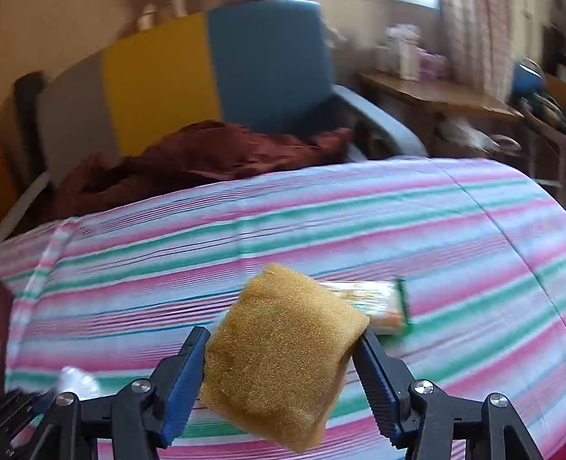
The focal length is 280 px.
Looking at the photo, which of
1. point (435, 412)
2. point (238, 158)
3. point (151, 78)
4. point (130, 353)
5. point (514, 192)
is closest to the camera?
point (435, 412)

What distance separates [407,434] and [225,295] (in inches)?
8.60

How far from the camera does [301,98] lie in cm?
82.1

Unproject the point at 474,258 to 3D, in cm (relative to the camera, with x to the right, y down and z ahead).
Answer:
(21.3, 2.6, 25.4)

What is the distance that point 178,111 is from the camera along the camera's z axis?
2.596 feet

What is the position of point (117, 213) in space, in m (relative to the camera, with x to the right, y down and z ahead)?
(-0.263, -0.032, 0.387)

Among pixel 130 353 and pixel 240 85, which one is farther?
pixel 240 85

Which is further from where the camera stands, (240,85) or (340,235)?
(240,85)

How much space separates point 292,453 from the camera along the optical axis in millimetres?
141

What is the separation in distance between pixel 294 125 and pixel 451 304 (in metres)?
0.772

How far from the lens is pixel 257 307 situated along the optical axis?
0.365 feet

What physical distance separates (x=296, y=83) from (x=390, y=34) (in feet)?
1.702

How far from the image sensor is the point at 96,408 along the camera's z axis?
0.191 ft

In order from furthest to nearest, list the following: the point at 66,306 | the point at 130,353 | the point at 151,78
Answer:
the point at 151,78
the point at 66,306
the point at 130,353

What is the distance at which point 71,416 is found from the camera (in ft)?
0.161

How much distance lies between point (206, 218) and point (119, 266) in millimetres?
128

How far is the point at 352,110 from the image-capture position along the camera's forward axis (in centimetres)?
72.1

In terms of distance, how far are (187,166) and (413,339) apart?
45.3 centimetres

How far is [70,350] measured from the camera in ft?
0.679

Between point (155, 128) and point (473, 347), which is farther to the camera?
point (155, 128)

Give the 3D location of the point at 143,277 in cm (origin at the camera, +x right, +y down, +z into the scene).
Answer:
(-15.7, 5.0, 28.0)

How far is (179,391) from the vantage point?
0.075 m

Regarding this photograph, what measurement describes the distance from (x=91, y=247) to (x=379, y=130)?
2.004ft
